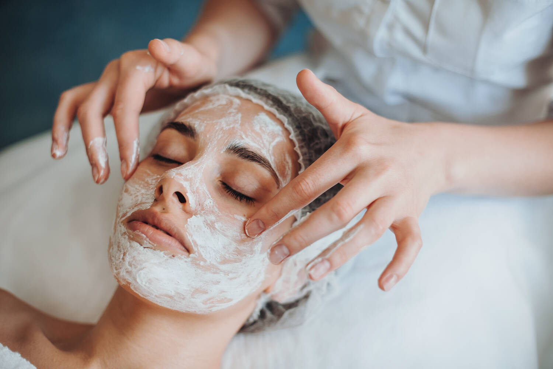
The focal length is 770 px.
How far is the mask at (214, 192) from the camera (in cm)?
57.0
